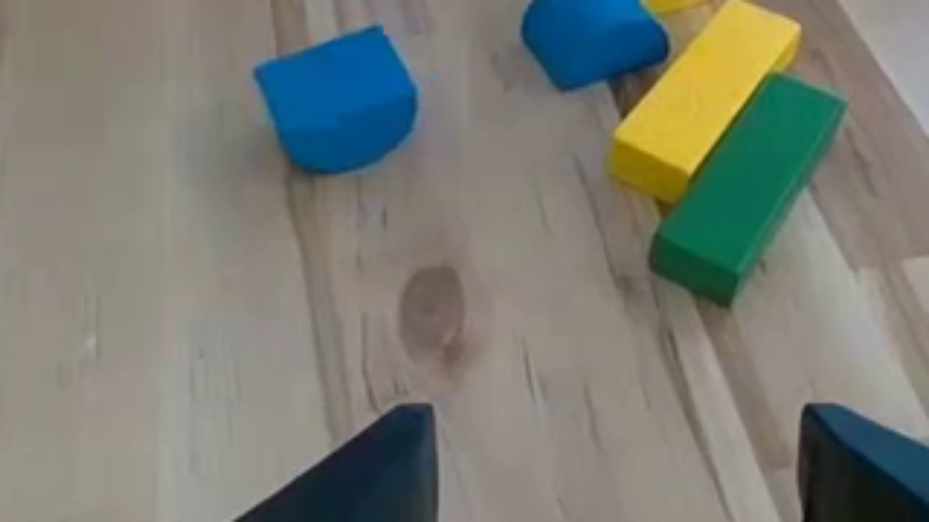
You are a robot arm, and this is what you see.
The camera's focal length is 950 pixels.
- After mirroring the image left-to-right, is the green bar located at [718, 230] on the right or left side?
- Left
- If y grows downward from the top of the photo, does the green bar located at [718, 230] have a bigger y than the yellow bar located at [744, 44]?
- Yes
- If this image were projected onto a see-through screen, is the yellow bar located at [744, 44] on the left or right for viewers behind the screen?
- Left
